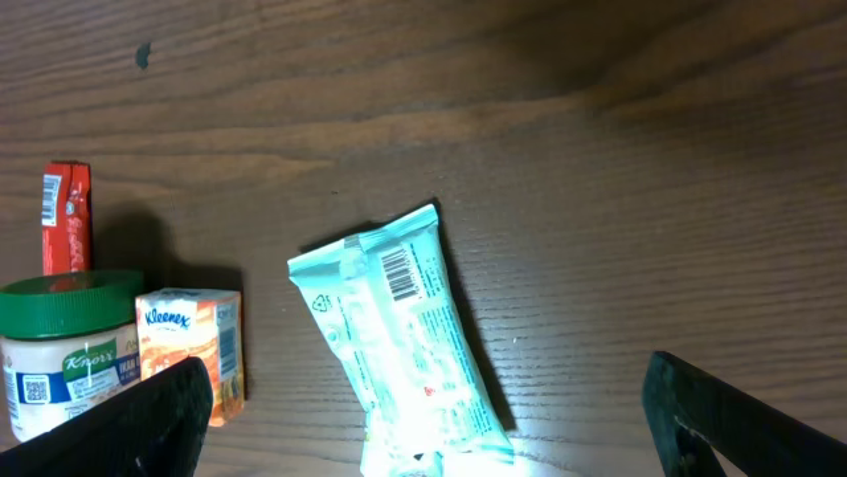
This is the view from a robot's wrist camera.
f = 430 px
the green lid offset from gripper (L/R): 18.2 centimetres to the left
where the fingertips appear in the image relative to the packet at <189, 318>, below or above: below
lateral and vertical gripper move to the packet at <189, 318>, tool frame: 12.5 centimetres to the left / 6.5 centimetres down
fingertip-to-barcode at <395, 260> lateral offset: 1.3 centimetres to the left
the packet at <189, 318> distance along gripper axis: 11.9 centimetres
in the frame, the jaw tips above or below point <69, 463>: above
